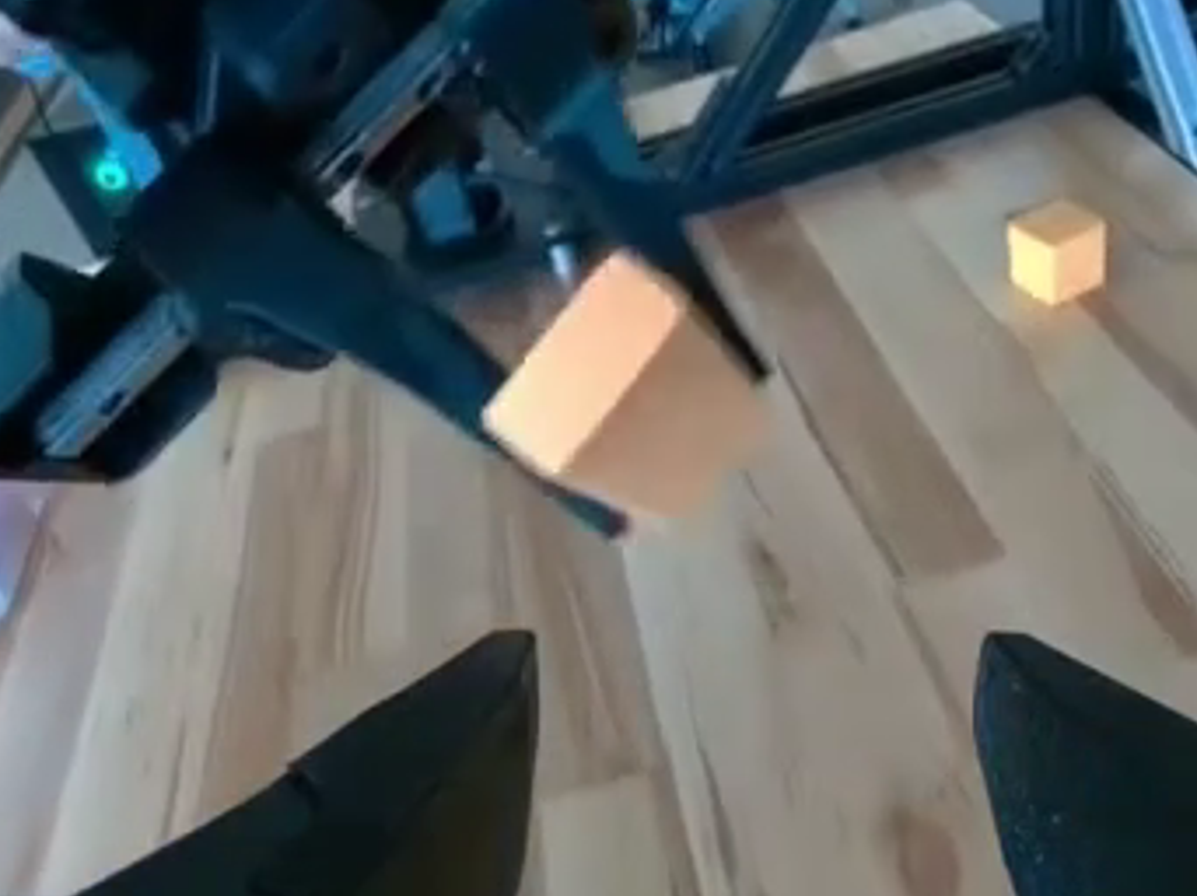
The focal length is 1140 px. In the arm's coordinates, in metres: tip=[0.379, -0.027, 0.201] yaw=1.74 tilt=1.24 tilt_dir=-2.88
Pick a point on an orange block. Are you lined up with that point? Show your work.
Orange block: at (1058, 236)
Spot straight below the gripper: below the image
Gap right in the image ~ 0.115 m
Gap up in the image ~ 0.376 m
Image right, in the arm's axes = (cos(yaw), sin(yaw)) = (cos(1.74), sin(1.74)) = (-0.168, 0.986)
Image up, in the arm's axes = (-sin(yaw), cos(yaw)) = (-0.986, -0.168)
Move = gap right * image right + gap up * image up = 0.115 * (-0.168, 0.986) + 0.376 * (-0.986, -0.168) = (-0.390, 0.050) m
Goal = tip + move = (0.379, -0.027) + (-0.390, 0.050) = (-0.011, 0.023) m
Length of the move = sqrt((-0.390)**2 + 0.050**2) = 0.393 m
Lined up (within 0.02 m)? 0.393 >= 0.02, so no
